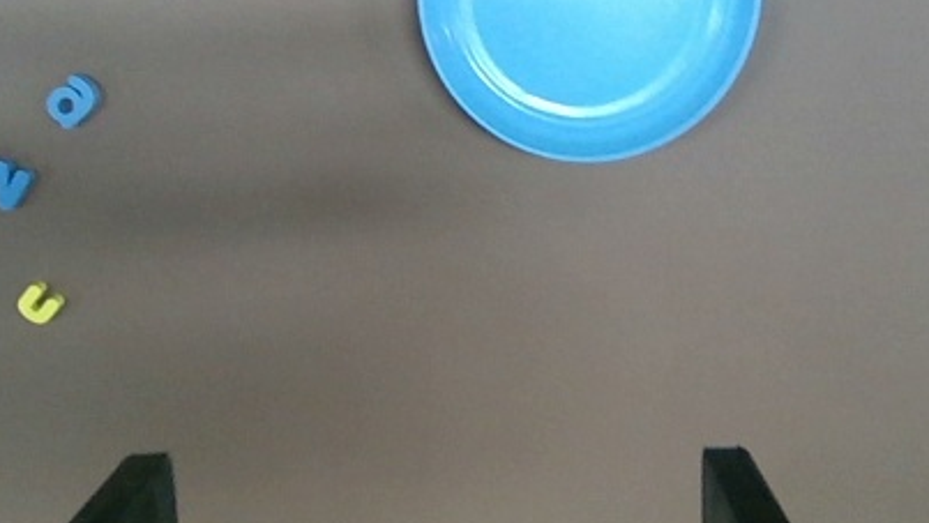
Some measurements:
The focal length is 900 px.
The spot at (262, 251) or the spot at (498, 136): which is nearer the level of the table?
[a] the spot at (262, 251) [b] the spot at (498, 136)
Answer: a
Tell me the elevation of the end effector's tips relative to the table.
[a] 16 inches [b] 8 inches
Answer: a
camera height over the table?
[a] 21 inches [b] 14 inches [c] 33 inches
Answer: a
